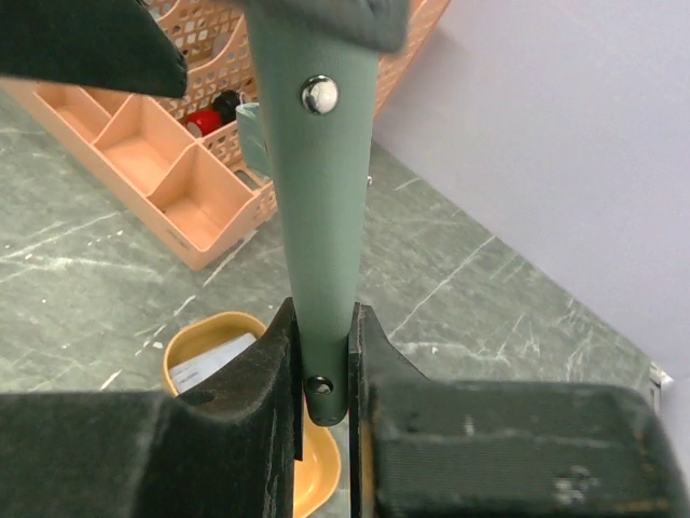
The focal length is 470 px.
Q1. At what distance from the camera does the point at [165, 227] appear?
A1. Maybe 0.482 m.

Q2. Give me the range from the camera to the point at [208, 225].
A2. 0.529 m from the camera.

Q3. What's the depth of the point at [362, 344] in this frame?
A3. Around 0.105 m.

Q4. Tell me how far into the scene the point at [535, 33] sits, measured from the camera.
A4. 0.541 m from the camera.

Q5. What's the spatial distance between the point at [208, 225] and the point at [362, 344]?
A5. About 0.456 m, straight-line.

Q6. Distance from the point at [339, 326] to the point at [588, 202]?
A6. Around 0.631 m, point to point.

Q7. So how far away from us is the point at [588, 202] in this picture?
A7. Roughly 0.638 m from the viewpoint.

